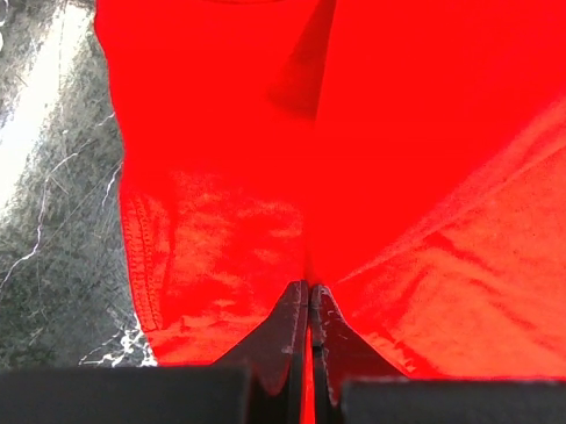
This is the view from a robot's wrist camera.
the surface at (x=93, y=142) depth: 7.8 in
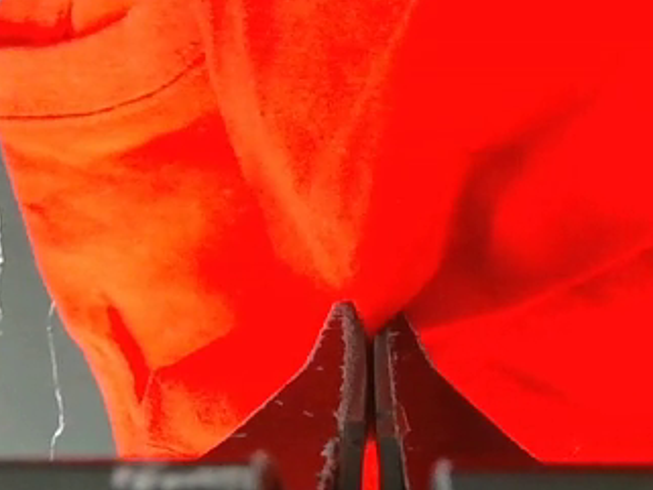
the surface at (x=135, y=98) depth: 7.9 in
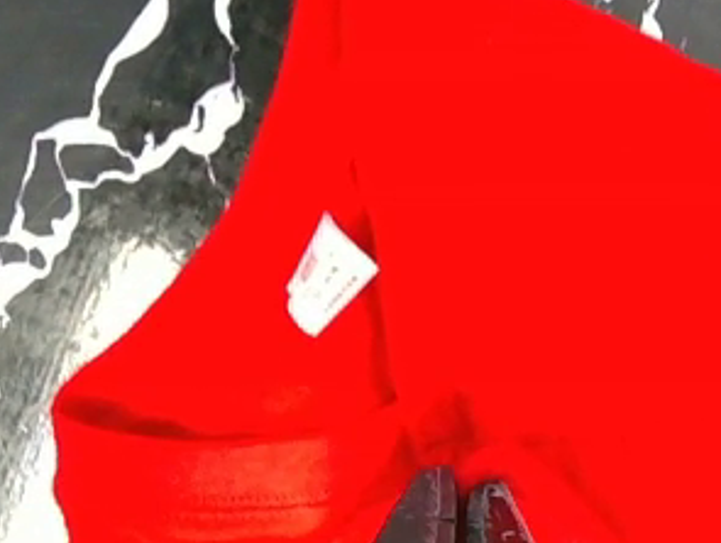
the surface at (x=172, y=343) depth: 10.6 in
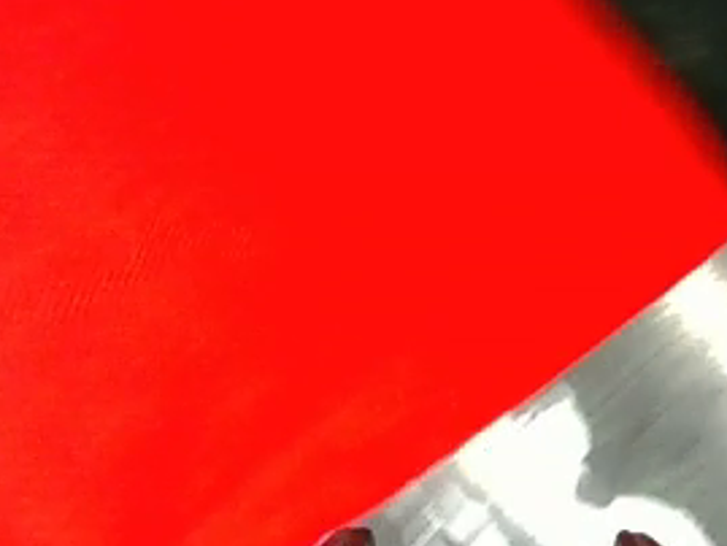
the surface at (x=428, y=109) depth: 8.2 in
